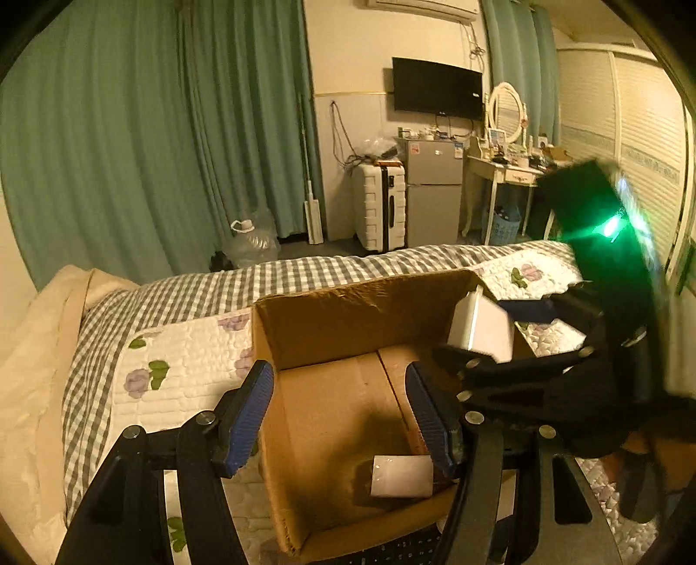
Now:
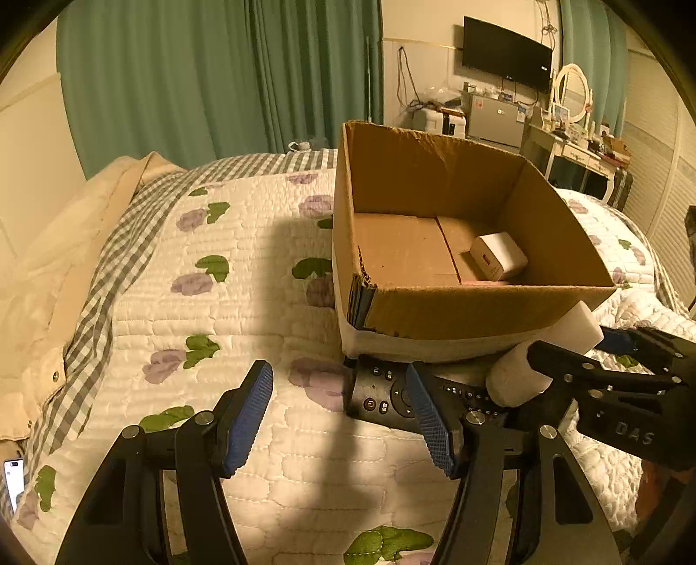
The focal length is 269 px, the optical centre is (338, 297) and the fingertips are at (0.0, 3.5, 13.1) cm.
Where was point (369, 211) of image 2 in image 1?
[303, 365]
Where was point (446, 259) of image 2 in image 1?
[390, 401]
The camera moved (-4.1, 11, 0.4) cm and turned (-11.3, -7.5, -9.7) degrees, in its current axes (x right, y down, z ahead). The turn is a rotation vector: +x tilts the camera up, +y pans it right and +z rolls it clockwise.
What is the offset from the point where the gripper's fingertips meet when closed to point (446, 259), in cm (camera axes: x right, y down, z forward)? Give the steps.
In image 1: (390, 401)
Lens distortion: too large to triangulate
Depth ≈ 26.4 cm
Right of the camera ≈ 11.3 cm
Down from the camera ≈ -4.0 cm
Offset = (right, down, depth) - fingertips = (11.3, -4.0, 26.4) - (0.0, 3.5, 13.1) = (11.3, -7.5, 13.3) cm
Between the fingers? no
